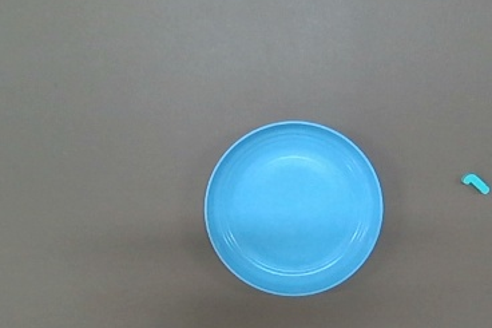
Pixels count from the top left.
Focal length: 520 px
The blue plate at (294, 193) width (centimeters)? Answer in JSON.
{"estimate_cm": 19.7}
